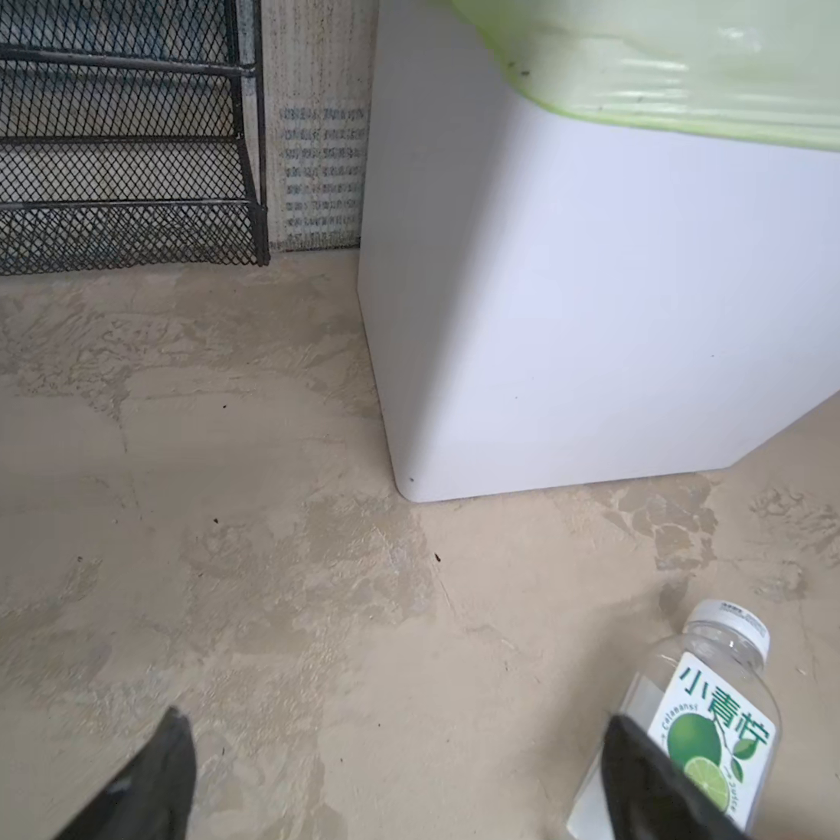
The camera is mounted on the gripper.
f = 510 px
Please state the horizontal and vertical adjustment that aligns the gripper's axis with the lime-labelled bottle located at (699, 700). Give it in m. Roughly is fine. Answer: Move 0.15 meters right and 0.13 meters down.
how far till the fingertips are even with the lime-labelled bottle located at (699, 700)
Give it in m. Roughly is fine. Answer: 0.11 meters forward.
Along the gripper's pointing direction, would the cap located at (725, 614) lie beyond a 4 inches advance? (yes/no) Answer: yes
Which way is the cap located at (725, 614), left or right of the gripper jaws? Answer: Right, judging by the image.
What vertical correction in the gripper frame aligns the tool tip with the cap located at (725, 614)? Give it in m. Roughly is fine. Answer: It's 0.12 meters down in the gripper's frame.
